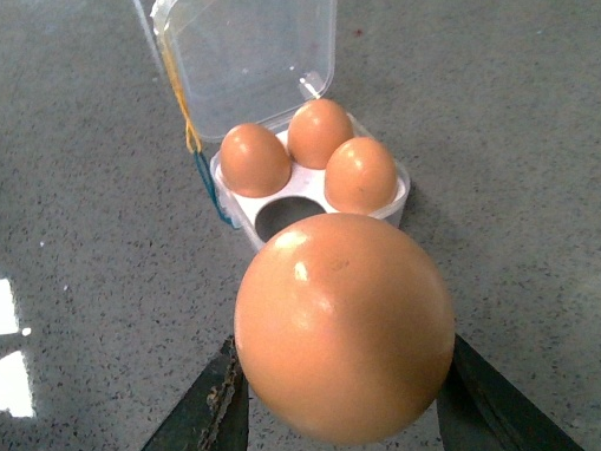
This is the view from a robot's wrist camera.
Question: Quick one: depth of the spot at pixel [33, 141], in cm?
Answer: 38.4 cm or so.

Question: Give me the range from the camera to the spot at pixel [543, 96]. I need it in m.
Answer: I'd say 0.381 m.

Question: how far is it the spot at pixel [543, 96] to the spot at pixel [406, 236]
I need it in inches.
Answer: Roughly 14.0 in.

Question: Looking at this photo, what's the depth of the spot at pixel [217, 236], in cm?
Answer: Depth: 30.5 cm.

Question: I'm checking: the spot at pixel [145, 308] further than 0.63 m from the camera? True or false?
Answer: False

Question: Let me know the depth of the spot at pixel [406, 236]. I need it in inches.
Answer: It's roughly 3.6 in from the lens.

